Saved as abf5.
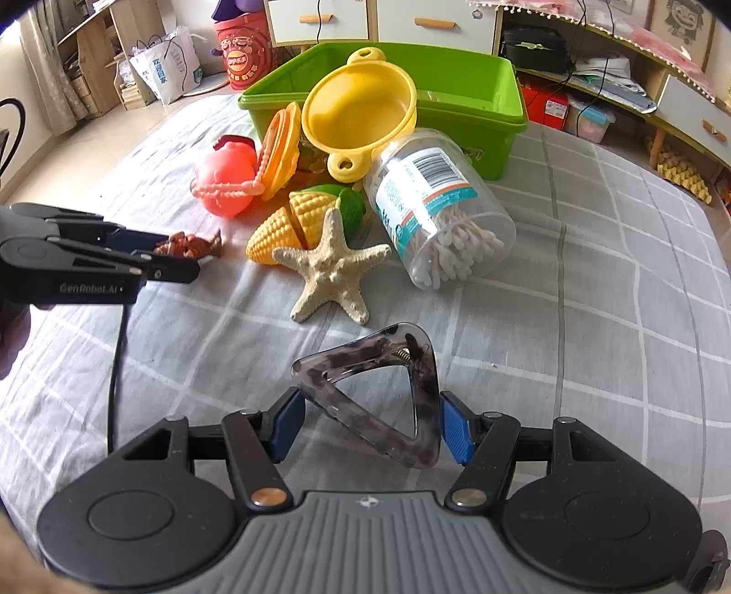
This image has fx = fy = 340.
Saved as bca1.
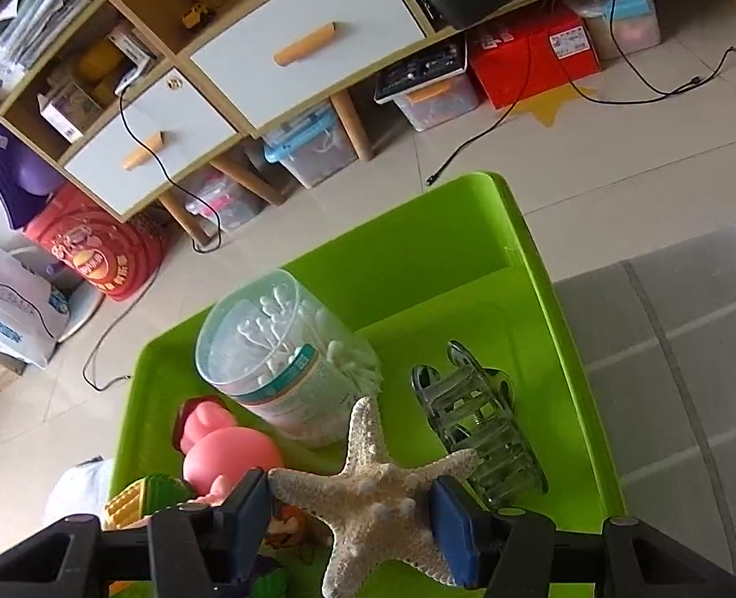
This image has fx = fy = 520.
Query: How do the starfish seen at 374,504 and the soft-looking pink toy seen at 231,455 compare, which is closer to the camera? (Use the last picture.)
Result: The starfish is in front.
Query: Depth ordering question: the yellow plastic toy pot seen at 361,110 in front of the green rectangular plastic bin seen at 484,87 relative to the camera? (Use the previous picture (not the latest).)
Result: Yep
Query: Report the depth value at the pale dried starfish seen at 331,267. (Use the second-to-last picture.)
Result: The pale dried starfish seen at 331,267 sits about 18.9 cm away.
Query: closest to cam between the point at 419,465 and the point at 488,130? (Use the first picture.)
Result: the point at 419,465
